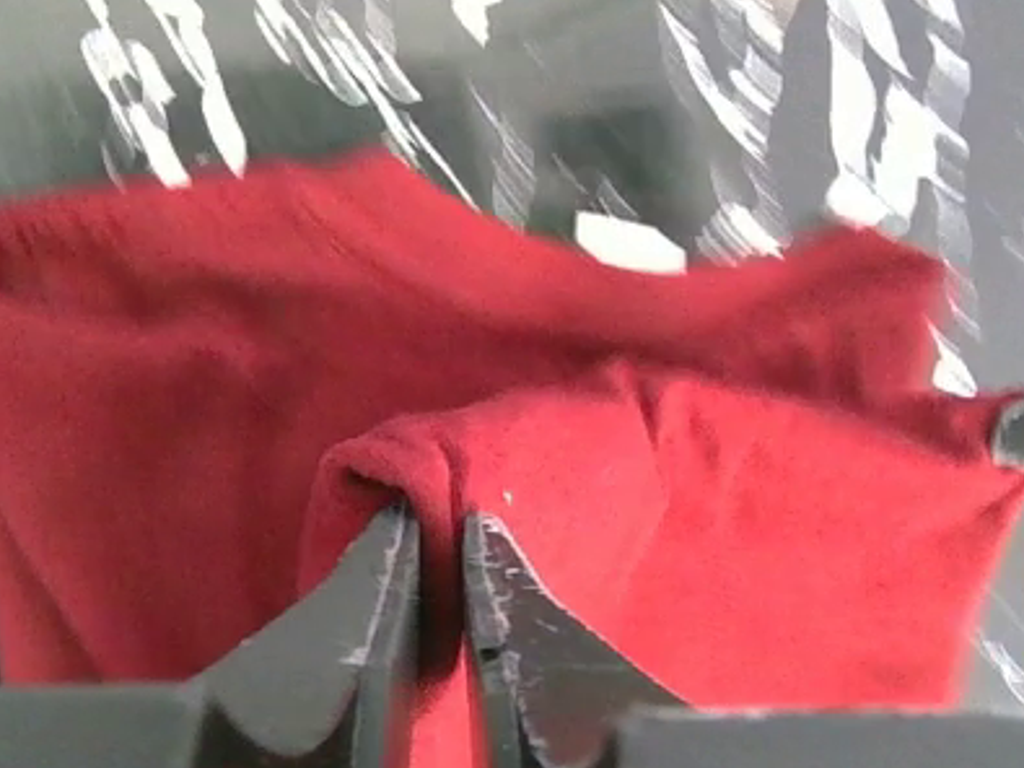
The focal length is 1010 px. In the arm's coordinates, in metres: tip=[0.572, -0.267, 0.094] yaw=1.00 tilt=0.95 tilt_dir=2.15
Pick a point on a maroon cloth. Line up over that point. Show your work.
Maroon cloth: pixel (206, 374)
Spot straight below the gripper: (442, 542)
Error right in the picture: about -0.019 m
Error up in the picture: about 0.024 m
Picture right, in the arm's axes = (cos(yaw), sin(yaw)) = (cos(1.00), sin(1.00)) = (0.540, 0.841)
Picture up, in the arm's axes = (-sin(yaw), cos(yaw)) = (-0.841, 0.540)
Move = error right * picture right + error up * picture up = -0.019 * (0.540, 0.841) + 0.024 * (-0.841, 0.540) = (-0.030, -0.003) m
New position = tip + move = (0.572, -0.267) + (-0.030, -0.003) = (0.542, -0.270) m
Length of the move = sqrt((-0.030)^2 + (-0.003)^2) = 0.030 m
Lined up before the move (within 0.02 m)? 0.030 >= 0.02, so no
